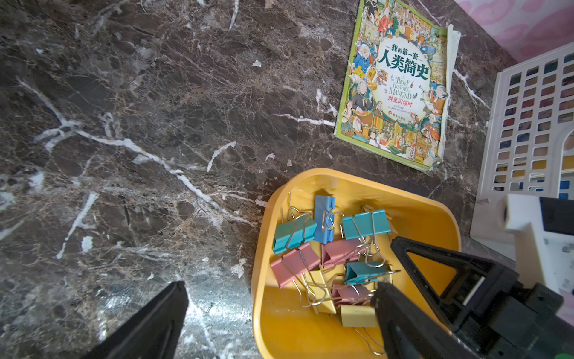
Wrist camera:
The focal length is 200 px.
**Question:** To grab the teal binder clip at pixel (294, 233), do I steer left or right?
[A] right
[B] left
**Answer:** A

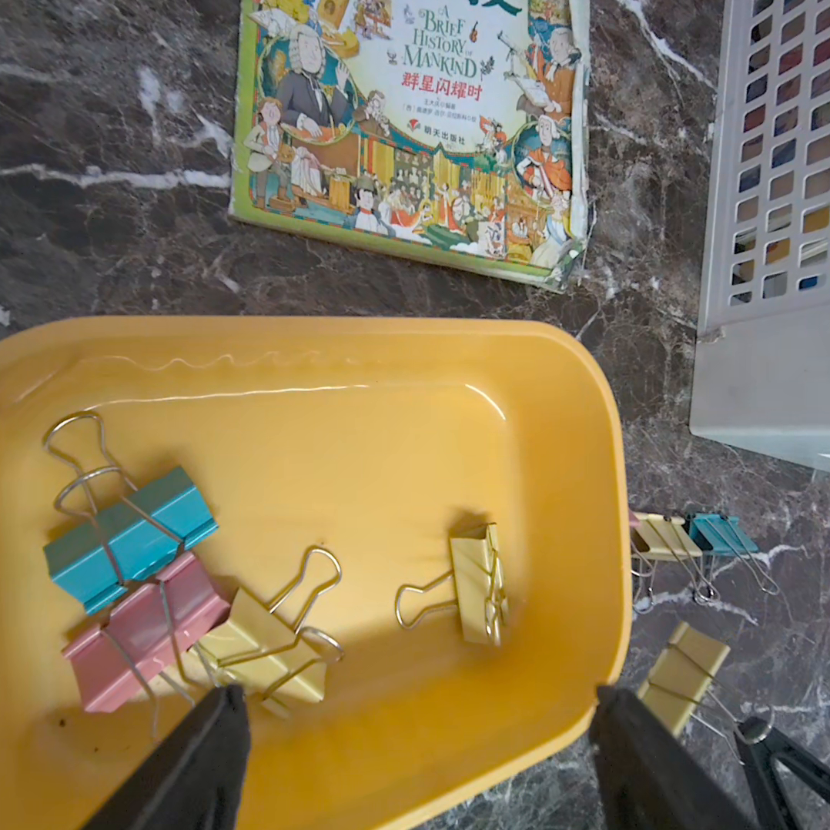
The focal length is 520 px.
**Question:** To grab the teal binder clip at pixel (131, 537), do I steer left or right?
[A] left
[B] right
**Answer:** A

